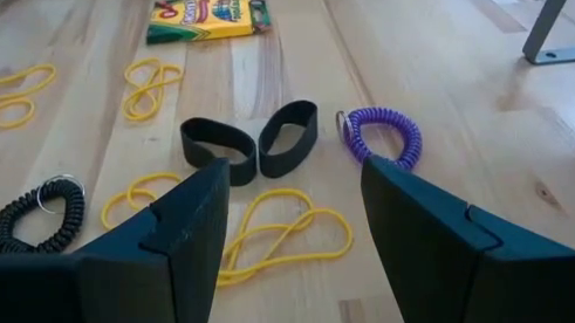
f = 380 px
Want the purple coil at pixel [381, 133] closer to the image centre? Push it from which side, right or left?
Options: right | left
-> right
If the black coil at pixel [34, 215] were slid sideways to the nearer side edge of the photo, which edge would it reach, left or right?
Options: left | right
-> left
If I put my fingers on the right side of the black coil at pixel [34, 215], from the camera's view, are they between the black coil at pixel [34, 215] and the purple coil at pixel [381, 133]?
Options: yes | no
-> yes
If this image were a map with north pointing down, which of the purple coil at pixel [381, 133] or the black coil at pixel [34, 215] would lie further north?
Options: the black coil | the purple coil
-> the black coil
